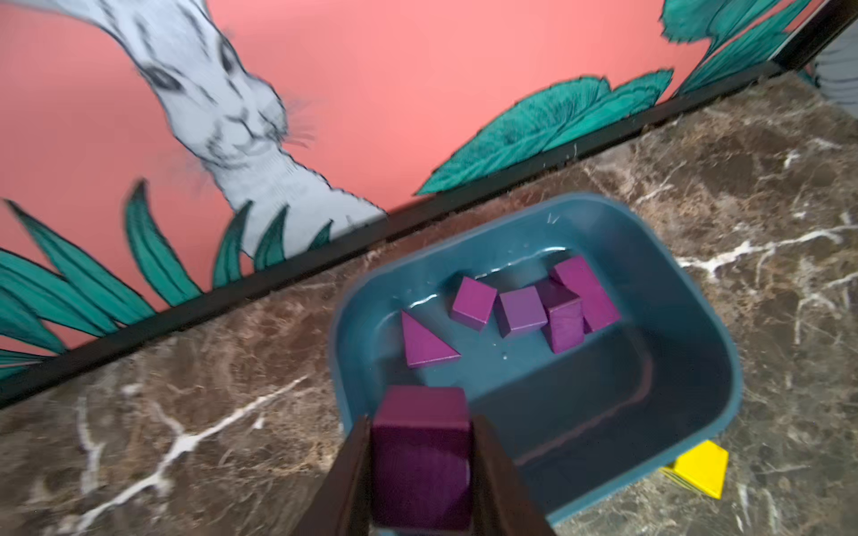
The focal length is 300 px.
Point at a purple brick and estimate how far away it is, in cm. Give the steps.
Position in the image: (421, 423)
Opposite edges: (372, 458), (469, 458)
Size in pixels = 469 - 372 = 97 px
Actual size ≈ 2.6 cm
Depth = focal length × actual size / size in pixels = 300 × 2.6 / 97 = 8.0 cm
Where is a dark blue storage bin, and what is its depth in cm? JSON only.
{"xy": [597, 414], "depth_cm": 22.7}
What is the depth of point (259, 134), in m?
0.205
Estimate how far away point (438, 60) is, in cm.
21.9
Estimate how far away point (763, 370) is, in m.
0.242
